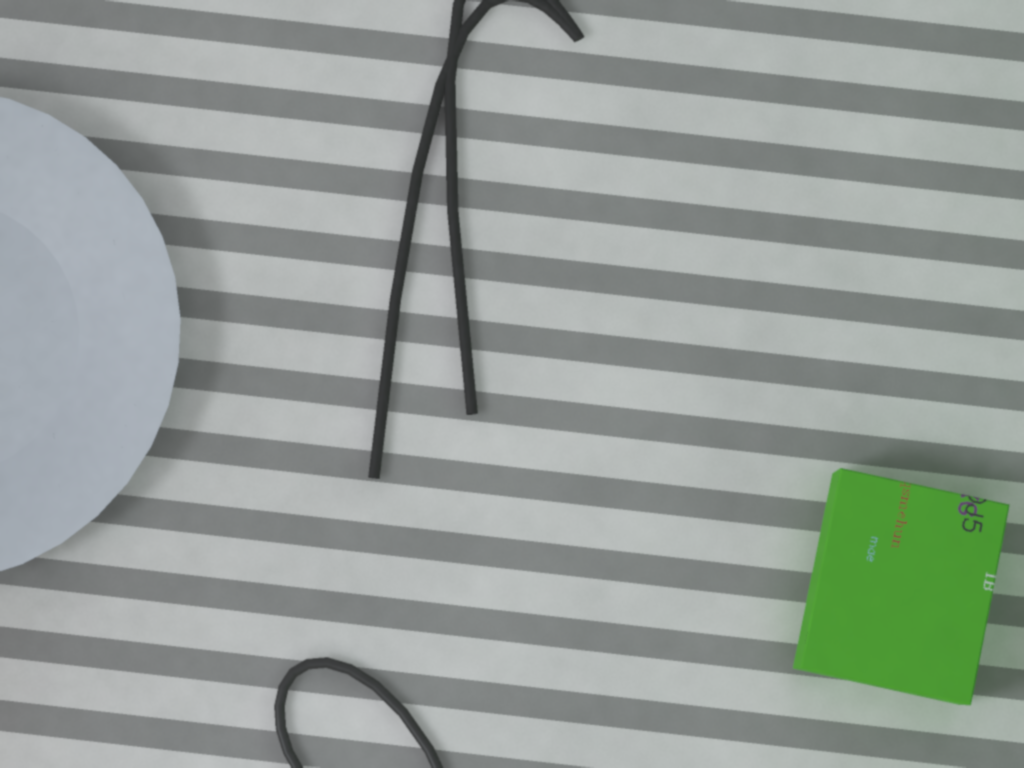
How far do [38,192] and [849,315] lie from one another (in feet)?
1.16

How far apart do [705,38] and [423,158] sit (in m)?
0.14

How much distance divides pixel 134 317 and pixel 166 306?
16mm

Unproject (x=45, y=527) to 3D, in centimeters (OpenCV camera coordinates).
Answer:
(-19.6, 6.0, 101.5)

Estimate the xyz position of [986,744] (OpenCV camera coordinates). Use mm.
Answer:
(200, 152, 1020)

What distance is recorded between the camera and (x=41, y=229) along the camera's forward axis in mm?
1042

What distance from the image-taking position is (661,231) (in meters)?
1.05

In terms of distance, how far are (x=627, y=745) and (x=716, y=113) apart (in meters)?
0.28

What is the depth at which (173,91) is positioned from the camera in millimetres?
1055

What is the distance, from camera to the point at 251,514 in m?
1.03

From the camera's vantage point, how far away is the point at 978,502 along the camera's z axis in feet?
3.30

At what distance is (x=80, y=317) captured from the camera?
3.407 ft

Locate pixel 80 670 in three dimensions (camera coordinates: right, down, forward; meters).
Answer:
(-0.183, 0.121, 1.024)

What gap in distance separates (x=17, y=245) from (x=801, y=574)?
36.5cm

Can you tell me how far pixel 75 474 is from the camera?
3.351ft

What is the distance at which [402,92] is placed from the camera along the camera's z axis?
1055 mm

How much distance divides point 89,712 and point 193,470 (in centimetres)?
11.1

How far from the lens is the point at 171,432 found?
1.04 metres
